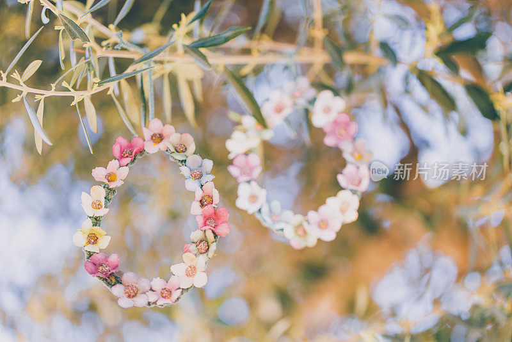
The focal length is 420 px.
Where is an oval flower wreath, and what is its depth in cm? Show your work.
Location: (198, 208)
Opposite edges: (139, 305), (169, 125)
Span in the image = sqrt((169 - 139)^2 + (305 - 125)^2) = 182 px
Actual span: about 7.2 cm
Distance from the camera = focal length * actual span / span in the image = 420 * 7.2 / 182 = 16.6 cm
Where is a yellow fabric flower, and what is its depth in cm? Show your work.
Location: (91, 237)
Opposite edges: (75, 232), (108, 243)
Span in the image = sqrt((108 - 75)^2 + (243 - 232)^2) = 35 px
Actual span: about 1.3 cm
Distance from the camera = focal length * actual span / span in the image = 420 * 1.3 / 35 = 15.6 cm
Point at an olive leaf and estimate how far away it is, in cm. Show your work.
Location: (245, 97)
Opposite edges: (224, 66), (266, 127)
Span in the image = sqrt((266 - 224)^2 + (127 - 66)^2) = 74 px
Actual span: about 3.5 cm
Distance from the camera = focal length * actual span / span in the image = 420 * 3.5 / 74 = 19.9 cm
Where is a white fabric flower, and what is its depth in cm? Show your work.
Location: (132, 291)
Opposite edges: (112, 294), (150, 287)
Span in the image = sqrt((150 - 112)^2 + (294 - 287)^2) = 39 px
Actual span: about 1.5 cm
Distance from the camera = focal length * actual span / span in the image = 420 * 1.5 / 39 = 16.2 cm
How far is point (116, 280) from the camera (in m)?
0.166
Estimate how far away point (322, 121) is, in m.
0.213
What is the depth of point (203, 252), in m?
0.165
